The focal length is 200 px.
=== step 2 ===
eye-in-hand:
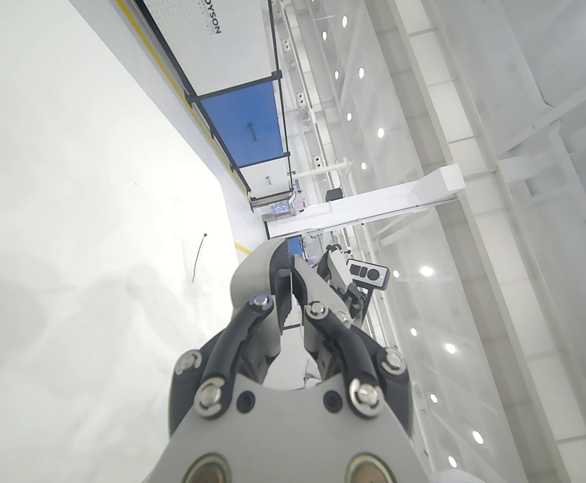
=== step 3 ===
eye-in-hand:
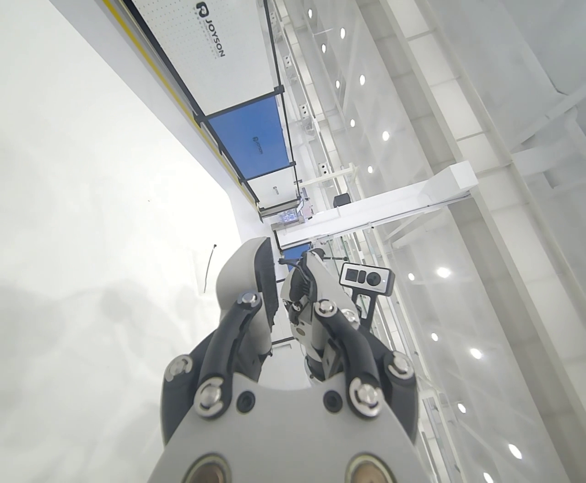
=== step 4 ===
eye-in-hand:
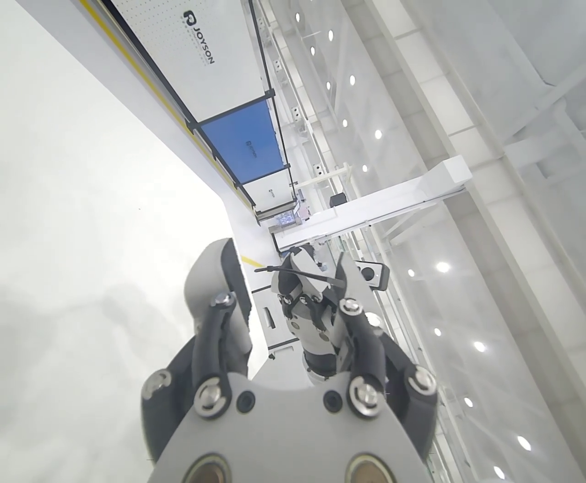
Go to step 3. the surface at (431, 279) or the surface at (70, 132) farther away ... surface at (431, 279)
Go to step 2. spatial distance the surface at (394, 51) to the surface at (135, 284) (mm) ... 4579
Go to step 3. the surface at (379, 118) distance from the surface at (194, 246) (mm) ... 4507
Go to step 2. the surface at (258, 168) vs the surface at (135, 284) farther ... surface at (258, 168)
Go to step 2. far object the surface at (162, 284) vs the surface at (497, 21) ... surface at (497, 21)
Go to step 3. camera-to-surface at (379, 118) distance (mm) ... 3779
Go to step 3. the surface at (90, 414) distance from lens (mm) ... 180
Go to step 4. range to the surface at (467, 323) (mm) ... 3204
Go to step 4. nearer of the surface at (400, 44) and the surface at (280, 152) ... surface at (280, 152)
